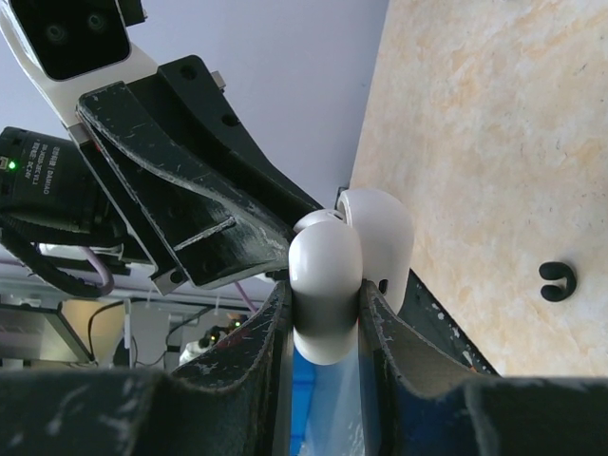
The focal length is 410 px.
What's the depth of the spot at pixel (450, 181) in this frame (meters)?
0.421 m
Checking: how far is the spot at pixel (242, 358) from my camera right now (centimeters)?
8.4 cm
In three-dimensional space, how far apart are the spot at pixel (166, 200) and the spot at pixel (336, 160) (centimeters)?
67.5 cm
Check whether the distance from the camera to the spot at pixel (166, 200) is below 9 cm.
no
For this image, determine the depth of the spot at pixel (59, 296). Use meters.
0.835 m
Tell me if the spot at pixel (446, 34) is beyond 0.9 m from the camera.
no
